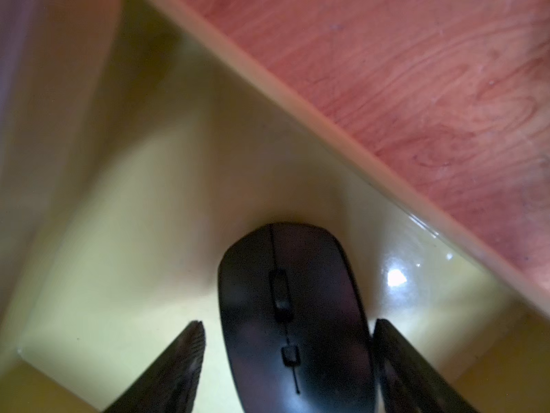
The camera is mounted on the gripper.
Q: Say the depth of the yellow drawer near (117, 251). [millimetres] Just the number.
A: 124
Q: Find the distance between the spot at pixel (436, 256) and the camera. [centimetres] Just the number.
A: 9.9
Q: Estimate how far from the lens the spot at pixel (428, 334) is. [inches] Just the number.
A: 4.2
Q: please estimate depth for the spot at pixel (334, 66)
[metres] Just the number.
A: 0.092
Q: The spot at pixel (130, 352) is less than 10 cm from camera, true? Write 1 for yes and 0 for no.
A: 0
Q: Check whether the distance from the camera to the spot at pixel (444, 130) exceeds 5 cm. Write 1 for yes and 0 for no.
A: 1
